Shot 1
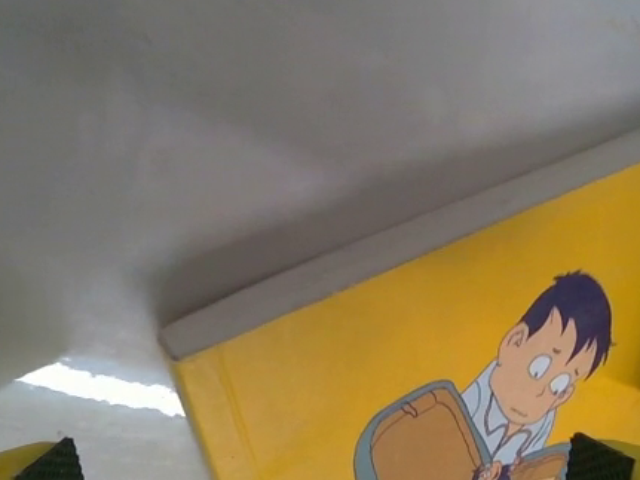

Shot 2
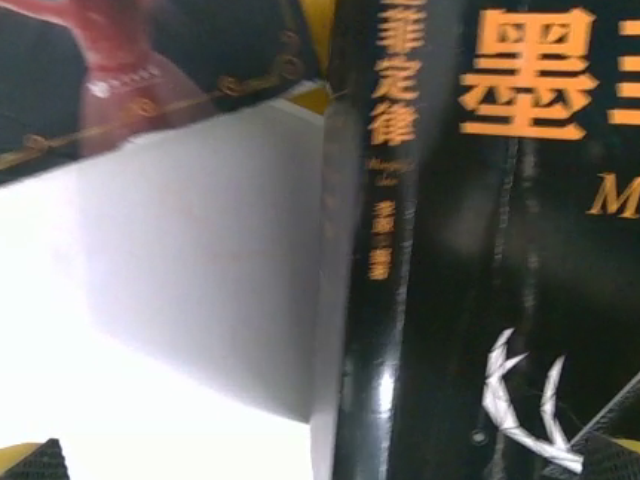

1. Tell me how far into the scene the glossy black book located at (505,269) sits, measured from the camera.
~4.8 inches.
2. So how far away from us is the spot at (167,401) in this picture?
~9.5 inches.
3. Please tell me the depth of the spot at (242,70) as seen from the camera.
~8.7 inches.
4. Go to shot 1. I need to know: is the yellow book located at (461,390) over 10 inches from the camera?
No.
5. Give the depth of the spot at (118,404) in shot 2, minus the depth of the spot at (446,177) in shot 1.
3.6 inches.
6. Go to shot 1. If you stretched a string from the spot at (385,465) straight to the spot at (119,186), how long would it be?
~3.4 inches.
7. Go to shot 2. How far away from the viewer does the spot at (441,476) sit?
~5.2 inches.
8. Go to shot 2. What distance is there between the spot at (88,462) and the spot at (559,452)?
~7.0 inches.
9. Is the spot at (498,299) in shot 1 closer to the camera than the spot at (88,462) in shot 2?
Yes.
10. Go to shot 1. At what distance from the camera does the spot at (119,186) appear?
~4.2 inches.
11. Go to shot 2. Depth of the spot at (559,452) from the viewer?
~5.0 inches.
